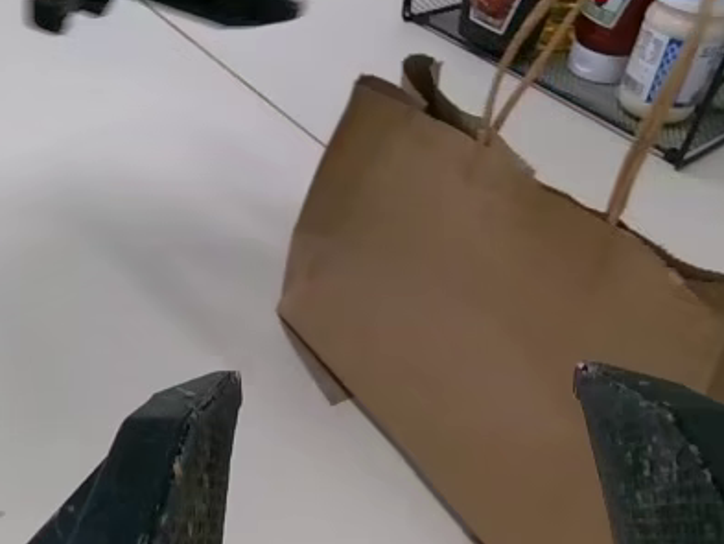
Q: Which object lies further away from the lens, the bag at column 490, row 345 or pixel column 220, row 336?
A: Pixel column 220, row 336
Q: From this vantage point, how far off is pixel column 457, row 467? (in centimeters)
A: ~29.6 centimeters
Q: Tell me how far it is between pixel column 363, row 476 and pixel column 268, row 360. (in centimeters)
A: ~8.0 centimeters
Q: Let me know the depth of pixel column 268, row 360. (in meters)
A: ~0.357 meters
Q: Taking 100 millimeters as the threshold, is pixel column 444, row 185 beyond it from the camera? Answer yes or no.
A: Yes
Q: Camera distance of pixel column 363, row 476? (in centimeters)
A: ~31.1 centimeters
